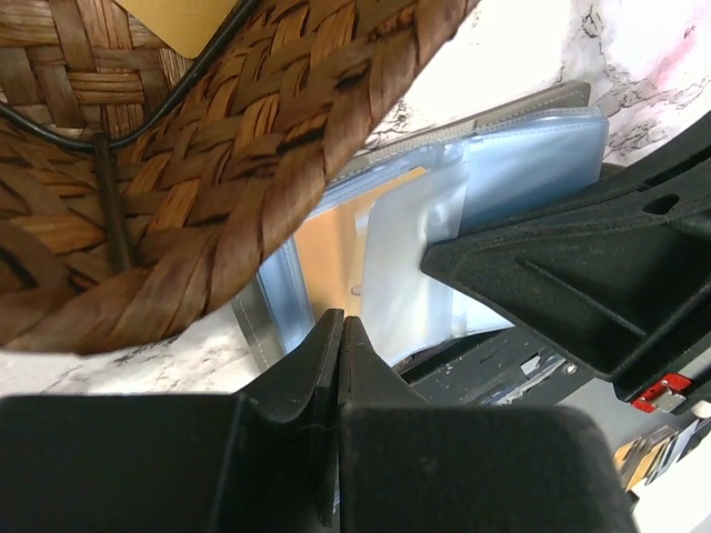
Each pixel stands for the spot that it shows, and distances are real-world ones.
How far does the point at (449, 212) sit from the point at (641, 68)? Reply in plain English. The point at (449, 212) lies at a distance from the point at (641, 68) of about 11.7 centimetres.
What's the range from the camera to the point at (540, 291)? Reply in plain English. The point at (540, 291) appears at a camera distance of 16.1 centimetres.
Along the viewing direction, how far away is the point at (449, 212)? Reply in plain English. The depth at the point at (449, 212) is 16.7 centimetres.
camera-to-point at (664, 448) minus camera-to-point at (543, 265)? Reply in plain English. The difference in camera distance, the point at (664, 448) minus the point at (543, 265), is 41.4 centimetres.
At what distance from the camera does the point at (230, 40) appear? Reply in plain English. The distance from the camera to the point at (230, 40) is 10.1 centimetres.
